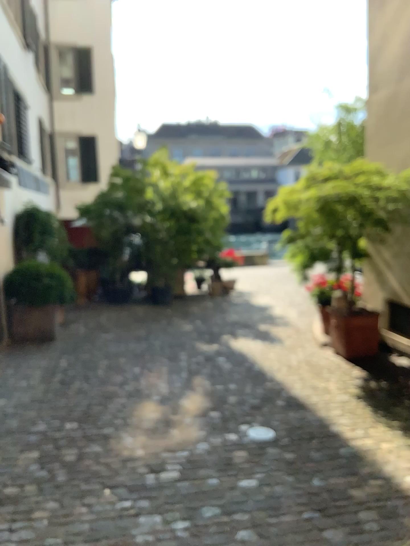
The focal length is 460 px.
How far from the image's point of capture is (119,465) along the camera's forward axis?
2.94 meters

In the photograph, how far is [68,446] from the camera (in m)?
3.23

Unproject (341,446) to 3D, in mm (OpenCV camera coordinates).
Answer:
(935, 1202, 3191)

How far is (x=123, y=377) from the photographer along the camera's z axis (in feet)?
15.9

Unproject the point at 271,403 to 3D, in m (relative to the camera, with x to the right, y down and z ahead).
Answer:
(0.57, 1.15, 4.05)

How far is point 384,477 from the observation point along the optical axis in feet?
9.10

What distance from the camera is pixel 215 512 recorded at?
242 cm

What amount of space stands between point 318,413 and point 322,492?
1.19 meters

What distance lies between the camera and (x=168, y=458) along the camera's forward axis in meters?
3.03

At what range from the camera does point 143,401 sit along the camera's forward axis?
4129mm

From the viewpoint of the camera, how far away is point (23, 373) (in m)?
4.94

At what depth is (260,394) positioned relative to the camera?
4285mm

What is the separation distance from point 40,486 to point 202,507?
982 millimetres

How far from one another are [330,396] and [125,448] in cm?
191

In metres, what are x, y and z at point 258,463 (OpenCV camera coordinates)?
(0.33, 1.22, 2.95)
